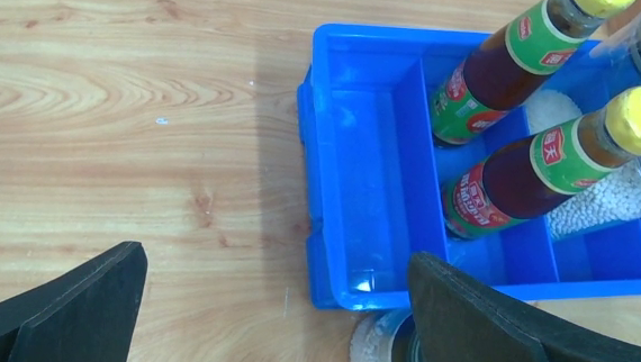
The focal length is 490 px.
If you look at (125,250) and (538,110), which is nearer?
(125,250)

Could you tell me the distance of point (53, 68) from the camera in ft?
1.235

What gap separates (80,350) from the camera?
0.318ft

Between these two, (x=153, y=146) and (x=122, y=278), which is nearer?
(x=122, y=278)

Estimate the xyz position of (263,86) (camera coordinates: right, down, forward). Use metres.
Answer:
(-0.050, -0.081, 0.418)

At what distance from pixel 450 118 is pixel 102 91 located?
0.912ft

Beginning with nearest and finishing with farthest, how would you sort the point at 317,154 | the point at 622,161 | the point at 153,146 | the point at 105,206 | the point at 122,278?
the point at 122,278, the point at 622,161, the point at 317,154, the point at 105,206, the point at 153,146

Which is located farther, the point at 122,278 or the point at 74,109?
the point at 74,109

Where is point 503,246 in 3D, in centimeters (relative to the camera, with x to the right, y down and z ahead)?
(15.1, 5.5, 41.7)

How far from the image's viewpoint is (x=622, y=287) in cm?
34.1

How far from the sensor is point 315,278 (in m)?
0.365

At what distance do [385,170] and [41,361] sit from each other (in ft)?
1.171

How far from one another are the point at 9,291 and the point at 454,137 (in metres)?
0.359

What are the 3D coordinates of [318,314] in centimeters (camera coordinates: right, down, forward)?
(-0.2, 10.3, 37.2)

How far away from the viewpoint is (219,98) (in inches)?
15.92

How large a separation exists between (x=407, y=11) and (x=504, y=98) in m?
0.174

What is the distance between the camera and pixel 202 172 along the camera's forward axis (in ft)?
1.254

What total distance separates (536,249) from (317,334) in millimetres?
178

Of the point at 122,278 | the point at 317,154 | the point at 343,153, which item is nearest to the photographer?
the point at 122,278

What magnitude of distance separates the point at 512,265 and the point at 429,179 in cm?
10.9

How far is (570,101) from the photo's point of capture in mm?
440

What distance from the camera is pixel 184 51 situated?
1.341ft

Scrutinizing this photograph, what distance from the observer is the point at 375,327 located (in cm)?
33.8
